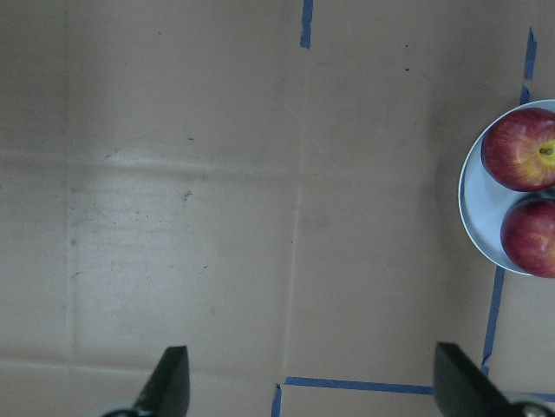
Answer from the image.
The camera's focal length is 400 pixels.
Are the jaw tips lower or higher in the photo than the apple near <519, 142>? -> lower
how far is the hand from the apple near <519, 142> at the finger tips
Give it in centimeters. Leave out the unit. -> 31.0
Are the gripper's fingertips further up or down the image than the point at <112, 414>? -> up
